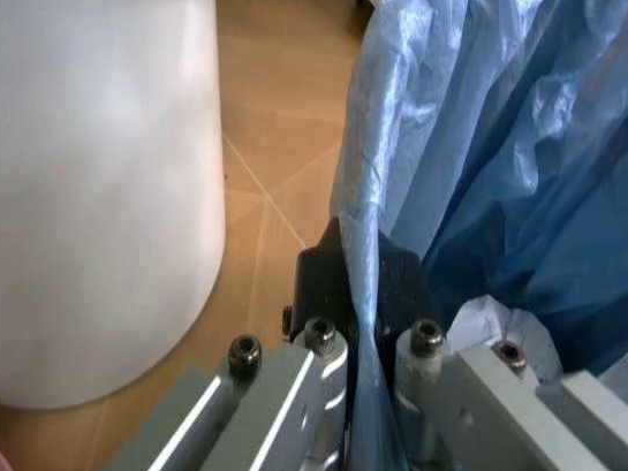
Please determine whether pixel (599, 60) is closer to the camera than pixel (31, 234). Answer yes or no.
Yes

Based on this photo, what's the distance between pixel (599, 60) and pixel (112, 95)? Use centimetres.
25.1cm

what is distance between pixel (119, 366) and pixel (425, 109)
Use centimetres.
35.2cm

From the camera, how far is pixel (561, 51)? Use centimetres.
16.8cm

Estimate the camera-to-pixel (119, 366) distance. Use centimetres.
37.0cm

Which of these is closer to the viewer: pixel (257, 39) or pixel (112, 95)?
Pixel (112, 95)

